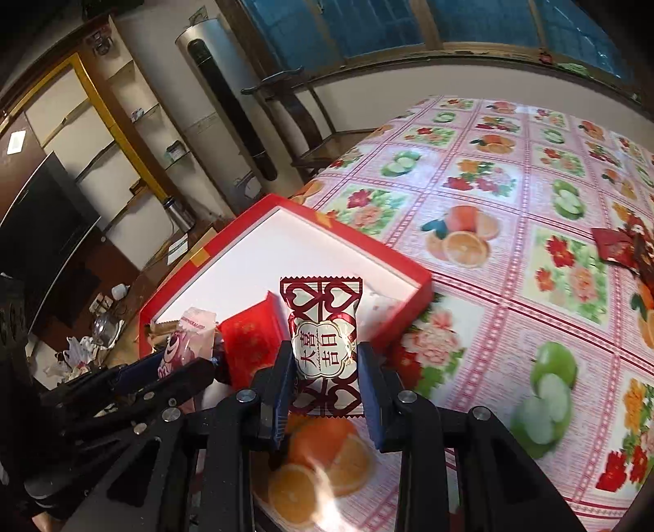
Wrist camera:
Q1. In this photo, does the spot at (388, 366) lie less than 11 cm from the point the shot was taken from? Yes or no?
A1. no

Q2. Calculate the distance from the spot at (473, 359) to the spot at (451, 109). Measure in centimetres. Number only.
A2. 58.0

Q3. How far does the camera sit from the spot at (451, 109), in centimetres? Number only.
A3. 43.1

Q4. What distance is the spot at (429, 154) from the camera at, in centimetres? Number only.
A4. 32.2

Q5. Please tell me the depth of the spot at (215, 161) as seen from the camera. Measure in centimetres. Number only.
A5. 173.6

Q6. Would you say the spot at (466, 261) is behind the spot at (187, 111), depth-wise, from the camera's view? Yes or no?
A6. no

